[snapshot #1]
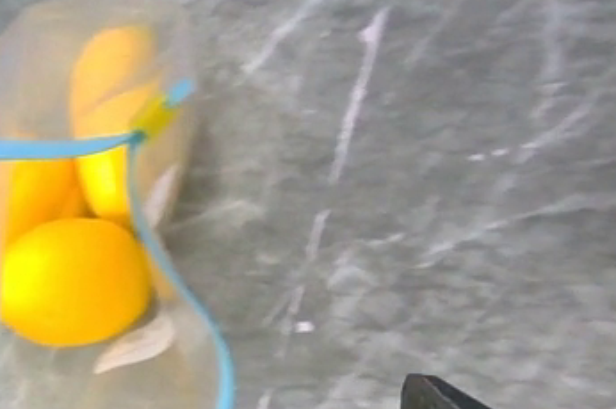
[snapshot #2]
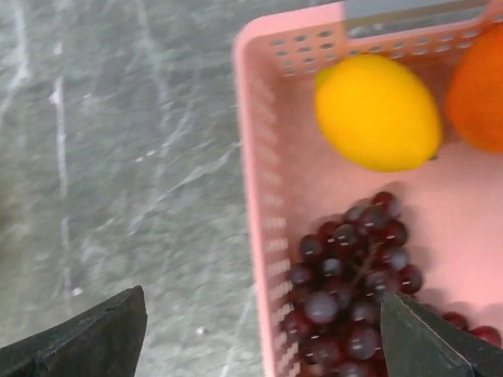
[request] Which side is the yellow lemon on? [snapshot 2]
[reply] right
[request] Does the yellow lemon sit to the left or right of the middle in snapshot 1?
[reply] left
